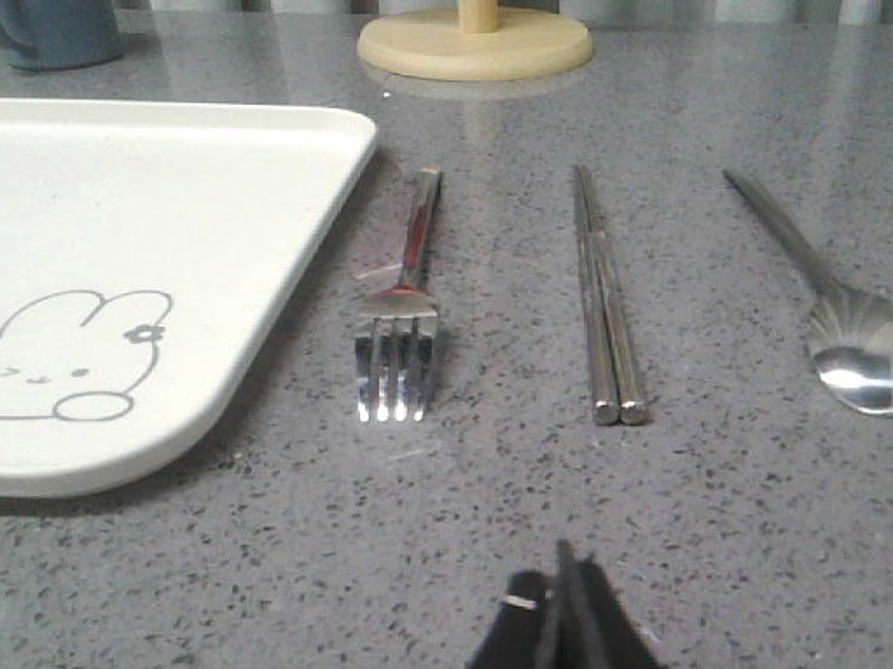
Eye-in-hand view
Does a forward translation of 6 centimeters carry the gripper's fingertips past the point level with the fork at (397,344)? No.
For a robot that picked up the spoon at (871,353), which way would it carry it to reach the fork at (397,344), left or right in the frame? left
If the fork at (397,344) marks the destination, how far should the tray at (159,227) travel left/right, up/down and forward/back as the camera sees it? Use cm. 10.3 to the right, 4.9 down, 7.9 back
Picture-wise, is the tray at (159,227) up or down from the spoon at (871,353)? up
